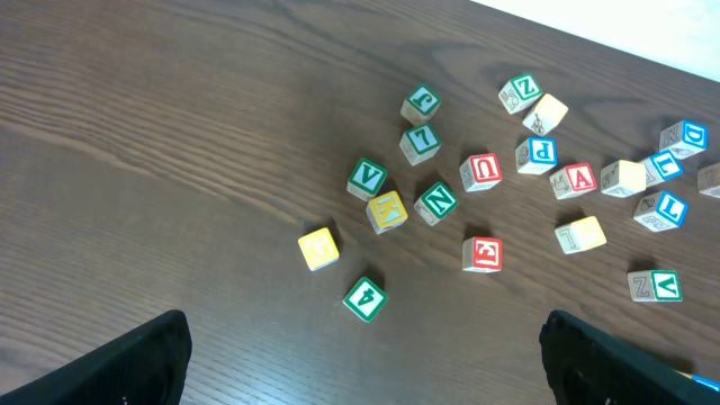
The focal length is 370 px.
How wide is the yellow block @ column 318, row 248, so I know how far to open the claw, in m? 0.029 m
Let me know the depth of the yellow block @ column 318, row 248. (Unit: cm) 33.9 cm
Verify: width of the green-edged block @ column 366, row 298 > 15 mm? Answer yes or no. yes
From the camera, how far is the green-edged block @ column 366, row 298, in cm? 33.0 cm
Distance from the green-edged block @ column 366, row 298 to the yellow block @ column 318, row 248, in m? 0.063 m
